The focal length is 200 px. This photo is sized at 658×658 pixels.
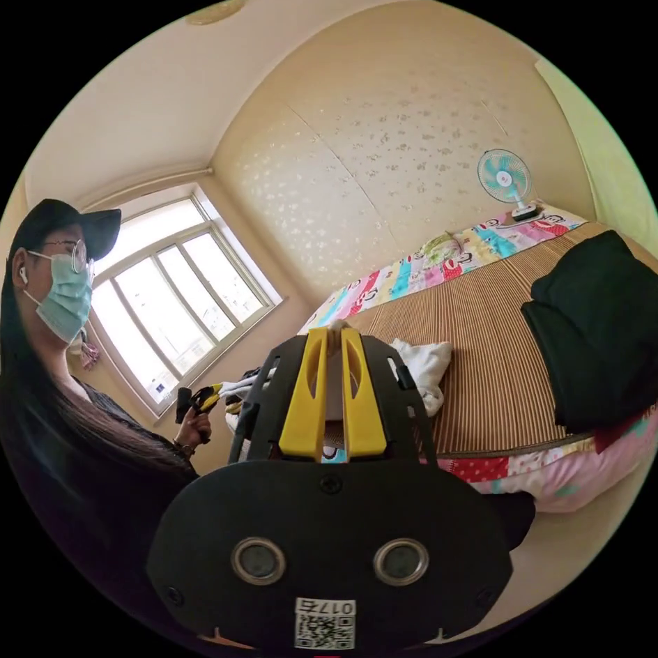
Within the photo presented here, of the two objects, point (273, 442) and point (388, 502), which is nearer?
point (388, 502)

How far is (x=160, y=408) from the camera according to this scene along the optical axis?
118.9 centimetres

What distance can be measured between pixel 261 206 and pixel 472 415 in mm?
2351

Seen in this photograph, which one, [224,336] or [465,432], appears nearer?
[465,432]

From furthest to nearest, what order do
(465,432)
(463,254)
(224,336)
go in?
(224,336), (463,254), (465,432)

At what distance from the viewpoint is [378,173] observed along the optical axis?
1177 mm

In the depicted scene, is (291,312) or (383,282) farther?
(291,312)

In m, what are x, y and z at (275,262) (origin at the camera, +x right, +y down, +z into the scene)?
(-0.623, -0.779, 2.185)

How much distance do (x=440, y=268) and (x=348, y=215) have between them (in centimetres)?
94.3

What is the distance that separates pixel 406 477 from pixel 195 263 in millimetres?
2307

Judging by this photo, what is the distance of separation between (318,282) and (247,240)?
3.189 feet

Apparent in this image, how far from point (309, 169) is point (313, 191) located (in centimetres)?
20.8

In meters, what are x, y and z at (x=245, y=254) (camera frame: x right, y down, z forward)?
(-0.936, -0.830, 1.998)

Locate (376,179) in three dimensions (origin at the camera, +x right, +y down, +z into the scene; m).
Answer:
(0.362, -1.127, 1.214)

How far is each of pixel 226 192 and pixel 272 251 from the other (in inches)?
39.71

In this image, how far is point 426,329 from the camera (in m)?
0.632

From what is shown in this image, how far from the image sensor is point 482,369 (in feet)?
1.212

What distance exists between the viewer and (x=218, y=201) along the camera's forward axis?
6.049ft

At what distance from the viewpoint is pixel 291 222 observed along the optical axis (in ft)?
5.871

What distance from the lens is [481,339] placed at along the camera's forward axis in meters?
0.435

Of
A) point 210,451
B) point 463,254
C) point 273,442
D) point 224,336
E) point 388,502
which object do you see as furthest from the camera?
point 224,336

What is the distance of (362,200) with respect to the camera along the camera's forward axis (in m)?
1.374

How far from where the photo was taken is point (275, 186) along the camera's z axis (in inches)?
63.34
